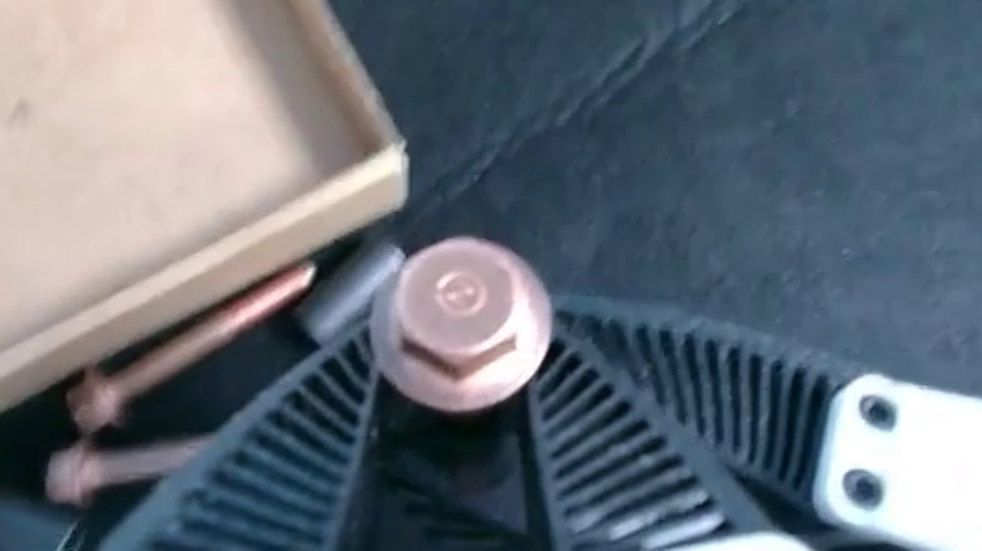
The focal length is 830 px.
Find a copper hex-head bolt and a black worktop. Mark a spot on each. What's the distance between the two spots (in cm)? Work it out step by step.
Copper hex-head bolt: pixel (460, 314), depth ≈ 10.1 cm
Black worktop: pixel (782, 44), depth ≈ 30.8 cm
Offset across the image ≈ 12.5 cm
Depth offset = 30.8 - 10.1 = 20.7 cm
Distance = √(offset across the image² + depth offset²) = √(12.5² + 20.7²) = 24.2 cm
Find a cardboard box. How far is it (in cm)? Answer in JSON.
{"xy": [210, 269], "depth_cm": 22.0}
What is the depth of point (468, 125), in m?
0.280
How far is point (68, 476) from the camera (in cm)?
23.2
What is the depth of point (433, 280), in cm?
10.4
